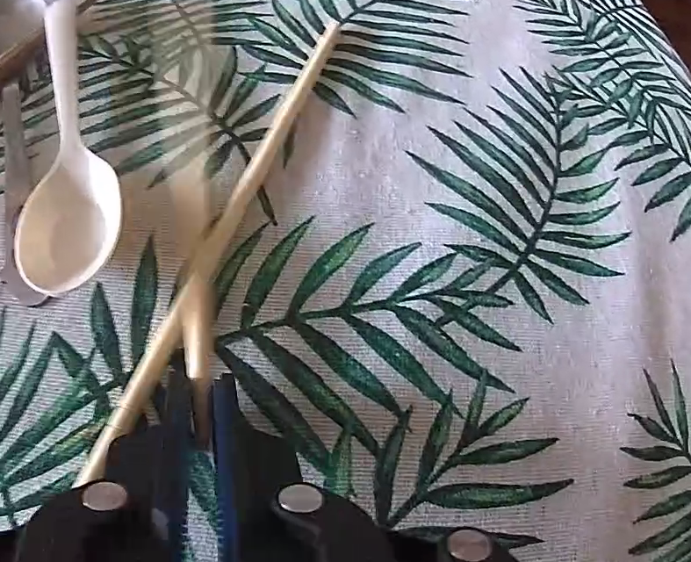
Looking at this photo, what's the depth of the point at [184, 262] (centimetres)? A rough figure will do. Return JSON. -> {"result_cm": 15}
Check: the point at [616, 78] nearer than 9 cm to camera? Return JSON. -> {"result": false}
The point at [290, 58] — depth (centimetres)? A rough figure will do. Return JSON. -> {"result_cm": 19}
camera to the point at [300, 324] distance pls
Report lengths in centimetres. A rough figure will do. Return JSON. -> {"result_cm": 14}
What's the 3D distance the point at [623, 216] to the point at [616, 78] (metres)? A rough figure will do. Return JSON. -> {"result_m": 0.08}
